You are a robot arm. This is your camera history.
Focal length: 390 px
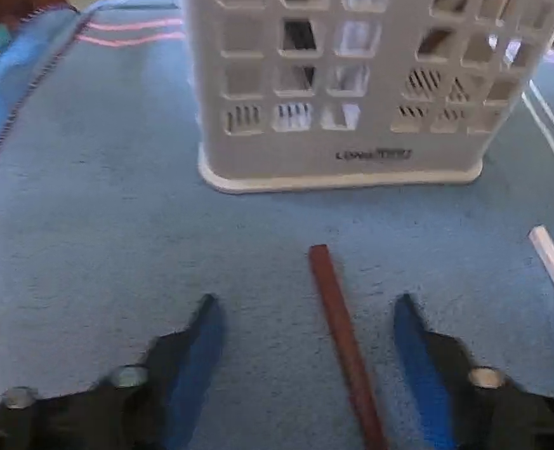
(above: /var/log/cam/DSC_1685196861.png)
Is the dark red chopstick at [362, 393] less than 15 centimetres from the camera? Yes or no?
Yes.

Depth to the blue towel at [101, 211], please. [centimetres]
12.9 centimetres.

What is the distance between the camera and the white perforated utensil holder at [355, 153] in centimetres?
13.2 centimetres.

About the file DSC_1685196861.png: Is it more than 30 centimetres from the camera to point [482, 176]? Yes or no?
No.

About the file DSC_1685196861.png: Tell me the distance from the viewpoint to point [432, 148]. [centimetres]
13.2 centimetres.

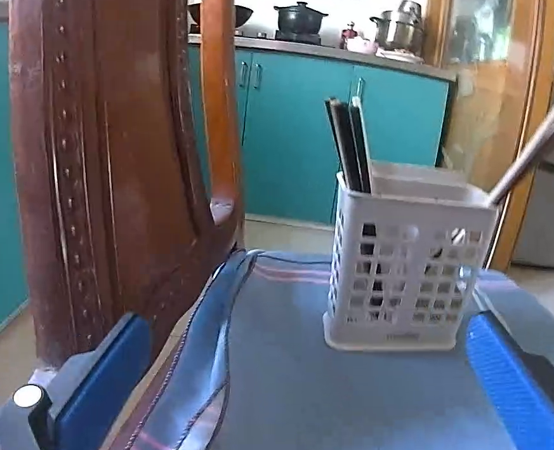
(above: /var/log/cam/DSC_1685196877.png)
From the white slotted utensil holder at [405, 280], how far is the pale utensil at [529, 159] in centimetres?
14.3 centimetres.

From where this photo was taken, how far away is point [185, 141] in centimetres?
27.6 centimetres.

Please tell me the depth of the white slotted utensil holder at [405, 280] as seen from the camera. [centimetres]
30.5 centimetres.

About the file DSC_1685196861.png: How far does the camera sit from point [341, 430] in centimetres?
9.6 centimetres.

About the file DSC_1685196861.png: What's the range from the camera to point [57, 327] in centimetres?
10.4 centimetres.

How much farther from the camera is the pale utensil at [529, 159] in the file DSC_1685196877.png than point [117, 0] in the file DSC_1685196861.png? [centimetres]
6.6 centimetres.

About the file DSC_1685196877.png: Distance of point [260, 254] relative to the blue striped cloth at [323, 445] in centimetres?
24.3 centimetres.

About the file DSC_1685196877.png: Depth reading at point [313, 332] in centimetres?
33.1 centimetres.

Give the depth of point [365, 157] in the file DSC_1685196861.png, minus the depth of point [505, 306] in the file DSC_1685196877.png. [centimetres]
-23.2 centimetres.

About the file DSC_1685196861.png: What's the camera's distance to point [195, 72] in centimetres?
10.3 centimetres.

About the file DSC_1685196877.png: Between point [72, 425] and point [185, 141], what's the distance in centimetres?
23.4 centimetres.

